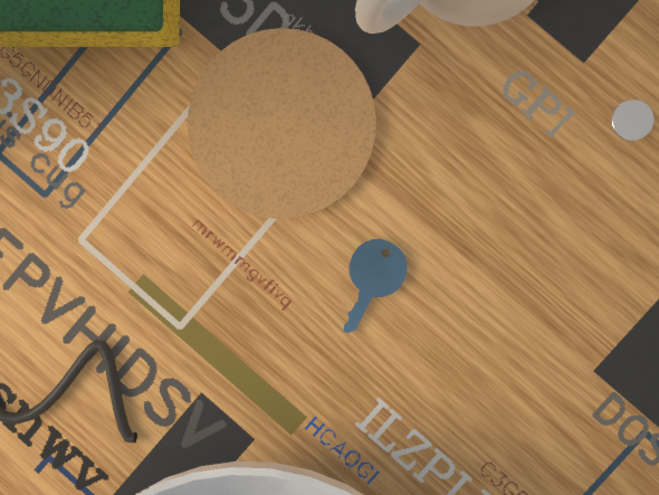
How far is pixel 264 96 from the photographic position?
0.281 metres

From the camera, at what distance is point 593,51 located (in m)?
0.277

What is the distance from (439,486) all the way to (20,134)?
0.837 feet

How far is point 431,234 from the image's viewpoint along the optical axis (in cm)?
28.5

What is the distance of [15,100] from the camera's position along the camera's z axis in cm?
29.1

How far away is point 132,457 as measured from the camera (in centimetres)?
29.7

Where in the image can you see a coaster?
(282, 123)

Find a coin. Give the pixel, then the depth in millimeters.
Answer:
[632, 120], 276 millimeters

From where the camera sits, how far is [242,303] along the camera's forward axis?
0.953 ft

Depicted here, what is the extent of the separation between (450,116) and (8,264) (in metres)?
0.218

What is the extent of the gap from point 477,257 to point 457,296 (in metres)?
0.020

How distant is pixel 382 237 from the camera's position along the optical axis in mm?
286

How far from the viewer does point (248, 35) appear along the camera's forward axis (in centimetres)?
28.0

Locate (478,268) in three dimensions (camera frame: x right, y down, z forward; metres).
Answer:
(0.068, 0.010, 0.284)

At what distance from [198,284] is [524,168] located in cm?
15.9

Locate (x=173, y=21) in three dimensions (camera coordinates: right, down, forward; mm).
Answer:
(-69, -100, 275)

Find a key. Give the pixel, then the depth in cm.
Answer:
(374,275), 28.4 cm
